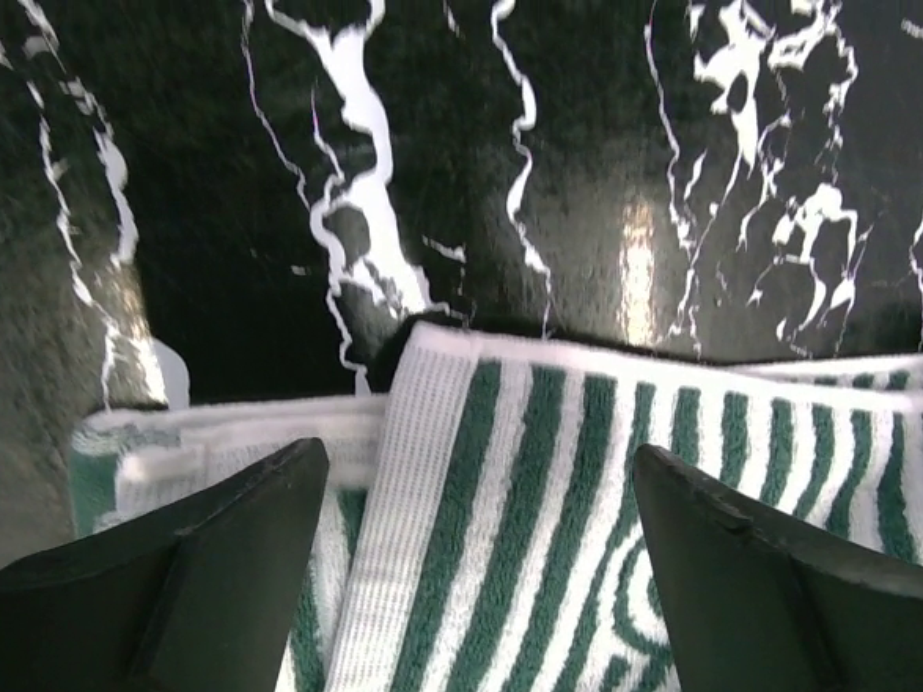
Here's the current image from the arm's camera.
you're the gripper. is the towel at [502, 628] less than 0.1 m from your fingertips? True or false?

true

